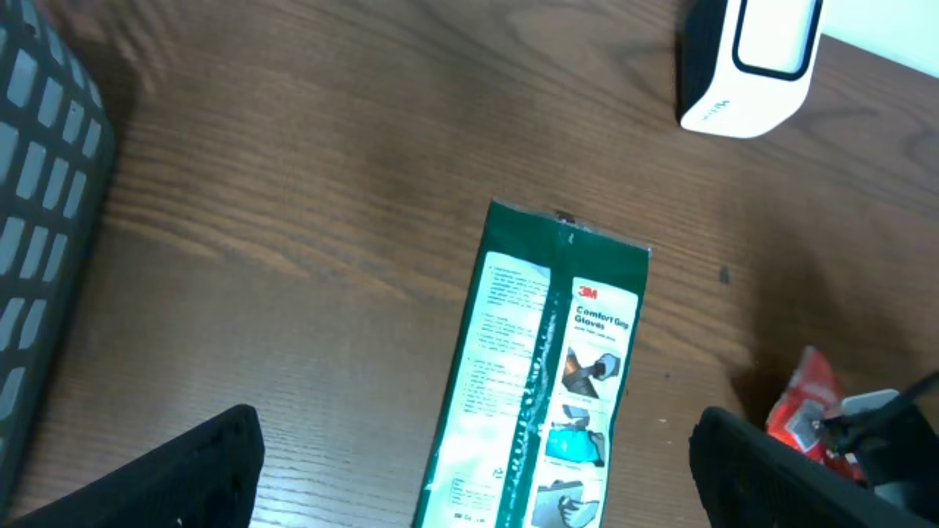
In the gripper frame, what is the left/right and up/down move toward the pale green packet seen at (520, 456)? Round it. Right by 0.03 m, down by 0.20 m.
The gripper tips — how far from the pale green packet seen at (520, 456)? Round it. ~0.27 m.
